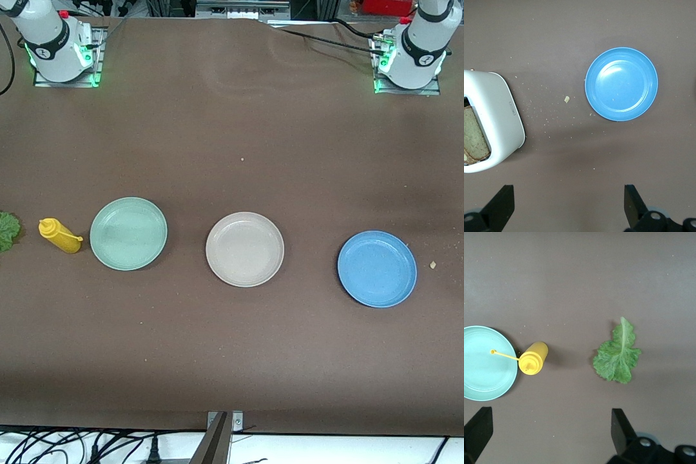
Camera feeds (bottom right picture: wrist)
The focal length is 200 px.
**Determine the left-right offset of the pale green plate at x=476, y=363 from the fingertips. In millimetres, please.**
left 226 mm

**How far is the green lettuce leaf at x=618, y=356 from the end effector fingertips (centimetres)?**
38.0 cm

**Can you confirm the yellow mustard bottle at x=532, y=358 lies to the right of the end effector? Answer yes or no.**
no

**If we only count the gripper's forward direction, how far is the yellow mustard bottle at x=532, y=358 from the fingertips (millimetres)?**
227 mm

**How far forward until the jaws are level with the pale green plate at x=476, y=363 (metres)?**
0.373 m

